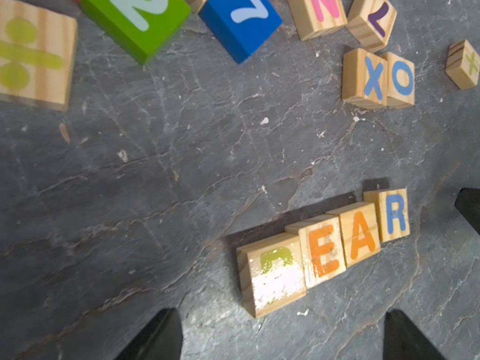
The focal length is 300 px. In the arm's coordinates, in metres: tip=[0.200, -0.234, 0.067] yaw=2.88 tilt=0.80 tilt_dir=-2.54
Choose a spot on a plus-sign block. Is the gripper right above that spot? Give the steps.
Plus-sign block: pixel (465, 60)
Where the gripper would land: (214, 283)
Error right in the picture ≈ 0.219 m
Error up in the picture ≈ 0.149 m
Picture right, in the arm's axes = (cos(yaw), sin(yaw)) = (cos(2.88), sin(2.88)) = (-0.966, 0.259)
Picture up, in the arm's axes = (-sin(yaw), cos(yaw)) = (-0.259, -0.966)
Move = error right × picture right + error up × picture up = 0.219 × (-0.966, 0.259) + 0.149 × (-0.259, -0.966) = (-0.250, -0.087) m
Target = tip + move = (0.200, -0.234) + (-0.250, -0.087) = (-0.050, -0.321) m
Distance to move = √((-0.250)² + (-0.087)²) = 0.265 m
Lined up (within 0.02 m)? 0.265 ≥ 0.02, so no
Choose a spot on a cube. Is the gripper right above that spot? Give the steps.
Cube: pixel (12, 47)
Where the gripper would land: (214, 283)
Error right in the picture ≈ -0.077 m
Error up in the picture ≈ 0.085 m
Picture right, in the arm's axes = (cos(yaw), sin(yaw)) = (cos(2.88), sin(2.88)) = (-0.966, 0.259)
Picture up, in the arm's axes = (-sin(yaw), cos(yaw)) = (-0.259, -0.966)
Move = error right × picture right + error up × picture up = -0.077 × (-0.966, 0.259) + 0.085 × (-0.259, -0.966) = (0.052, -0.102) m
Target = tip + move = (0.200, -0.234) + (0.052, -0.102) = (0.252, -0.336) m
Distance to move = √(0.052² + (-0.102)²) = 0.114 m
Lined up (within 0.02 m)? 0.114 ≥ 0.02, so no
